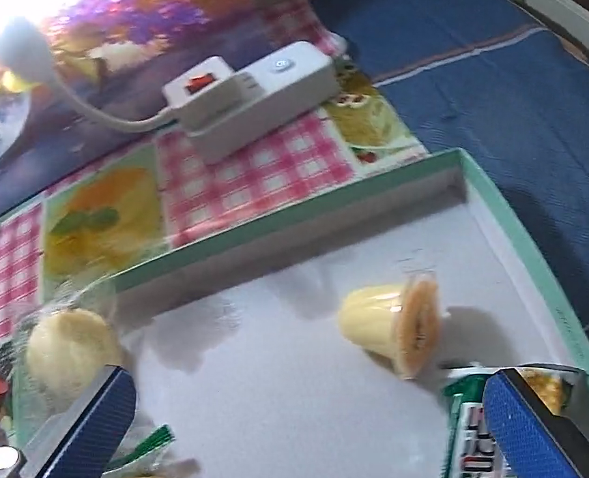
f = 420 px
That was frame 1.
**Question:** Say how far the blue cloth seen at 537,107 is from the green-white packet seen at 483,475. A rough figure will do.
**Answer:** Somewhere around 25 cm.

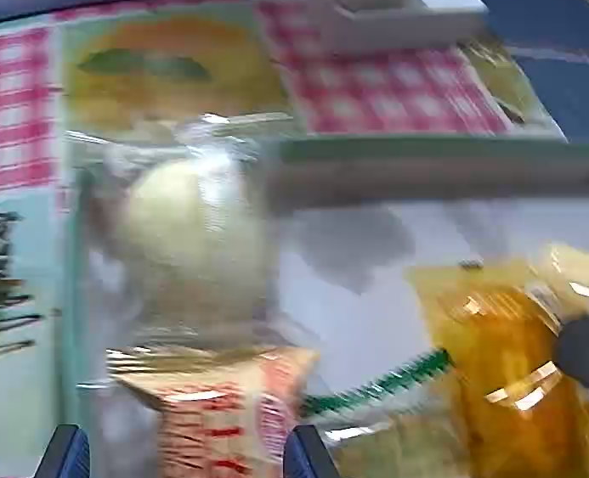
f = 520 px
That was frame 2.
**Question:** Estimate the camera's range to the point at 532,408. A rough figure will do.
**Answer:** Close to 16 cm.

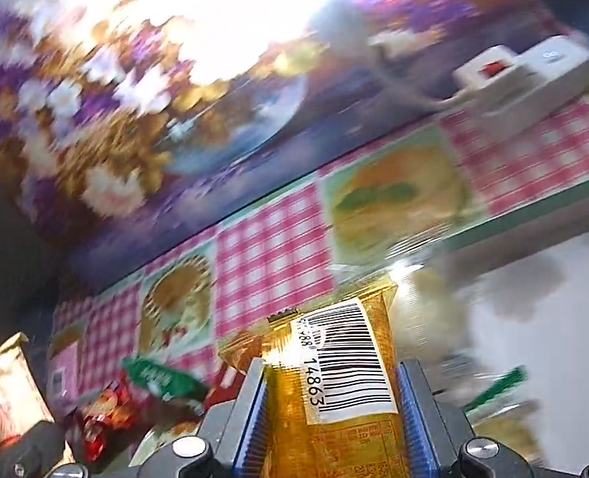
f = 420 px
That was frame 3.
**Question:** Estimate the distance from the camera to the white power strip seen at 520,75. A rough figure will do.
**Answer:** Roughly 26 cm.

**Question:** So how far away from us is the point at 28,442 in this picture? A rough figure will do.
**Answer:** Its depth is about 14 cm.

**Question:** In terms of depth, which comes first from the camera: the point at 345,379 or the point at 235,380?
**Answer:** That's the point at 345,379.

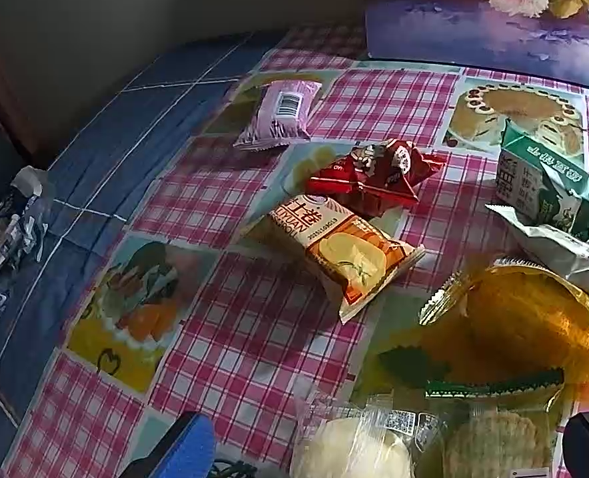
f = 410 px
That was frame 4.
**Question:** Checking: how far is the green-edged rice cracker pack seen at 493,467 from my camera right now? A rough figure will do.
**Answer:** The camera is 14 cm from the green-edged rice cracker pack seen at 493,467.

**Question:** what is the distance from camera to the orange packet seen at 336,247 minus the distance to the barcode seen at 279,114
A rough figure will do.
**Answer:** Around -11 cm, I think.

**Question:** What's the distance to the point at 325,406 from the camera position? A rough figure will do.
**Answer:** Approximately 21 cm.

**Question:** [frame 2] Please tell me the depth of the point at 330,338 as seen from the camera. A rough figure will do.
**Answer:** The camera is 20 cm from the point at 330,338.

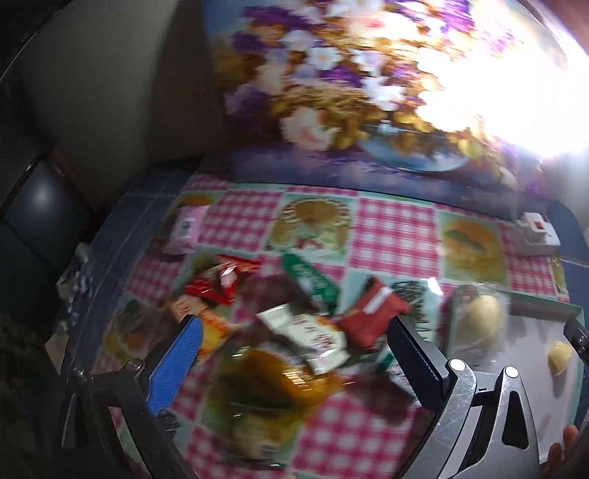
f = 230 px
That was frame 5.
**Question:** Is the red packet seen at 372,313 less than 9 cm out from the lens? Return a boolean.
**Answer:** false

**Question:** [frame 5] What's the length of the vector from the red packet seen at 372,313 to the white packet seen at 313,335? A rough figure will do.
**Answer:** It's about 6 cm.

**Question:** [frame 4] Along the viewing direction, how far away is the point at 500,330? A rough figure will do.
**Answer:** Approximately 18 cm.

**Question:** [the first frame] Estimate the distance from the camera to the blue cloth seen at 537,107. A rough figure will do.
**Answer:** It's roughly 25 cm from the lens.

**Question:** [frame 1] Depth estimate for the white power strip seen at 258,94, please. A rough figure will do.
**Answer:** 28 cm, roughly.

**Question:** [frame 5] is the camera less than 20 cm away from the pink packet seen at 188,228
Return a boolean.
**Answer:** false

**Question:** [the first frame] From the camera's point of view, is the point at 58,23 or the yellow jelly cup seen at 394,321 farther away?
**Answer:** The point at 58,23 is more distant.

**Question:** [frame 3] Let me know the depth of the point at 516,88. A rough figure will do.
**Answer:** The depth is 26 cm.

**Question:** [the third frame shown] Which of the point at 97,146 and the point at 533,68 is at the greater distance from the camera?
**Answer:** I think the point at 97,146.

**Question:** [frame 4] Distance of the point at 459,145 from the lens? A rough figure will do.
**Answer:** It's 30 cm away.

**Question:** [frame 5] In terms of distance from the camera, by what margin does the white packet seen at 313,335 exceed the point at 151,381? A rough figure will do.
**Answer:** My estimate is 15 cm.

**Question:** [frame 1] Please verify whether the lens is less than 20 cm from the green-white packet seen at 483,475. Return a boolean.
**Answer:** true

